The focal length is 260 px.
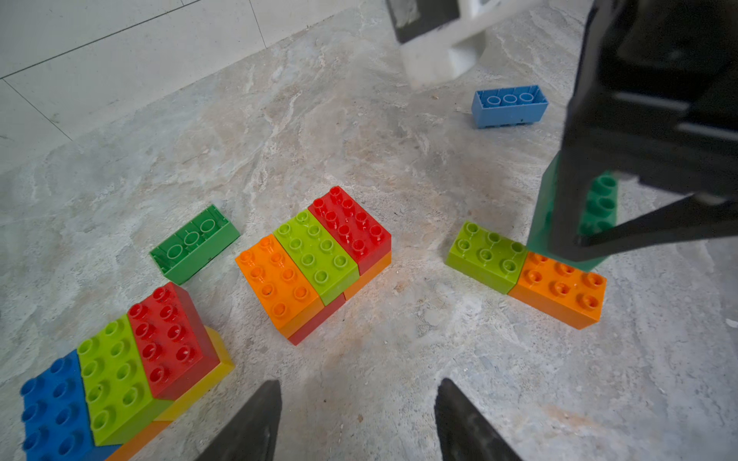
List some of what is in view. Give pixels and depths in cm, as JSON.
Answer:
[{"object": "light blue brick", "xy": [509, 105], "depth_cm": 26.1}]

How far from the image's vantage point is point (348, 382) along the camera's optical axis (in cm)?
16.9

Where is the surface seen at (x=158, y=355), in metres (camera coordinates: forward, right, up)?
(0.154, -0.119, -0.064)

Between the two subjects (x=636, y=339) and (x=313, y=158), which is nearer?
(x=636, y=339)

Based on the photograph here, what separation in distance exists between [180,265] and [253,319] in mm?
74

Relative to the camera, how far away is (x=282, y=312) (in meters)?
0.158

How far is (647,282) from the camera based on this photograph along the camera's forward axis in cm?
17.9

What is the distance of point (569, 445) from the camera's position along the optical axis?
141 millimetres

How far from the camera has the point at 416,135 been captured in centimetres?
28.3

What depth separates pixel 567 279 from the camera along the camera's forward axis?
0.168m

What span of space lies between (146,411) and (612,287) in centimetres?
30.5

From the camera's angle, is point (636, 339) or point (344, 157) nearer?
point (636, 339)

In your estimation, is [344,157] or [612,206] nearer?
[612,206]

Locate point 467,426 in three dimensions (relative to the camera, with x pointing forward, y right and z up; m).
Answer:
(0.069, 0.029, -0.046)

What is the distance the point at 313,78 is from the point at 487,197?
0.943 ft

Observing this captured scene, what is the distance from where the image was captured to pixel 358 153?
0.279m

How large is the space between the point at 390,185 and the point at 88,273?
0.293 metres

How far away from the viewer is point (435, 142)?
27.3 centimetres
